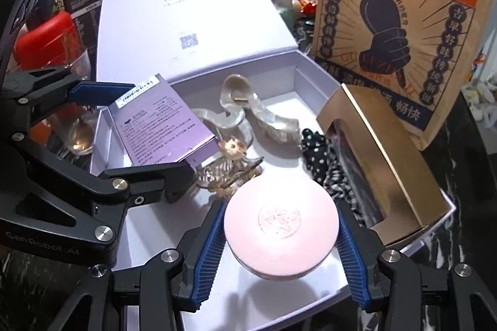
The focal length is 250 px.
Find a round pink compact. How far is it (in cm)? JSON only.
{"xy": [280, 221], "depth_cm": 10.2}
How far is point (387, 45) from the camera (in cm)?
20.2
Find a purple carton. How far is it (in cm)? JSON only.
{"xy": [159, 128], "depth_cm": 14.4}
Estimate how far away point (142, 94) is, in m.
0.164
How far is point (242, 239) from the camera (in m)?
0.098
